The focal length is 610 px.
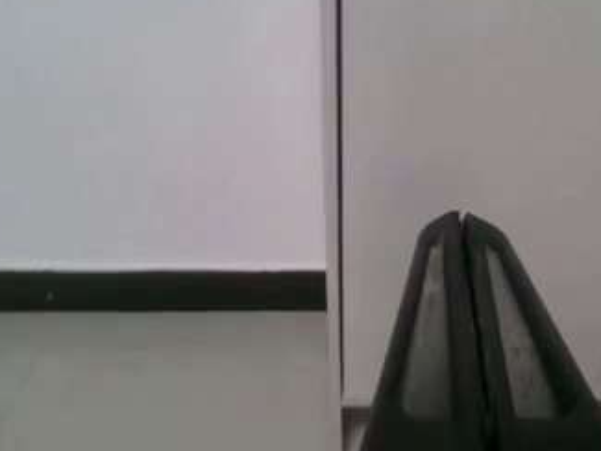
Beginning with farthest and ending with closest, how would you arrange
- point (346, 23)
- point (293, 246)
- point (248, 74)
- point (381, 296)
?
point (293, 246) → point (248, 74) → point (381, 296) → point (346, 23)

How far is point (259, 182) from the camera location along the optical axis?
835 mm

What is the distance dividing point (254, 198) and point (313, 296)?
0.607ft

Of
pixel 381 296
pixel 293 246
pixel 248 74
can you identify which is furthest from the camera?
pixel 293 246

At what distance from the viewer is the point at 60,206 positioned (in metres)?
0.882

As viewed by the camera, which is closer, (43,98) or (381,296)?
(381,296)

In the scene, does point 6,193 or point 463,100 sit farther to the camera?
point 6,193

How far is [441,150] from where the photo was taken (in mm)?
440

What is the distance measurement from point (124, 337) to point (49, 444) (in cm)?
17.6

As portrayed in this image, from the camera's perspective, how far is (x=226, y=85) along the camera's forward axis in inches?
29.89

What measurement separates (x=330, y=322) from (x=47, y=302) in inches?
22.65

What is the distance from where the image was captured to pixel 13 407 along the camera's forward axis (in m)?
0.864

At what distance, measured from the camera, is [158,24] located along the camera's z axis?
2.378 ft

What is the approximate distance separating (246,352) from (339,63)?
585 mm

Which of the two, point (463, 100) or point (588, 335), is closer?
point (463, 100)

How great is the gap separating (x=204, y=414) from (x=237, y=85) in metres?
0.428

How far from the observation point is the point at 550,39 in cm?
38.5

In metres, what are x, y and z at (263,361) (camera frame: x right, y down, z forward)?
(-0.051, 0.196, 0.887)

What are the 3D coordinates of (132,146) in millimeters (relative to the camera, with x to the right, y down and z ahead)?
(-206, -97, 819)

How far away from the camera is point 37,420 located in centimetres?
84.6

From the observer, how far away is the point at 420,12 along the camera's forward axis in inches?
15.01

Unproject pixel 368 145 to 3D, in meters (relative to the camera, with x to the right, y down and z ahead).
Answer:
(0.050, -0.058, 0.441)

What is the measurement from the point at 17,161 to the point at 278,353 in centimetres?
41.8
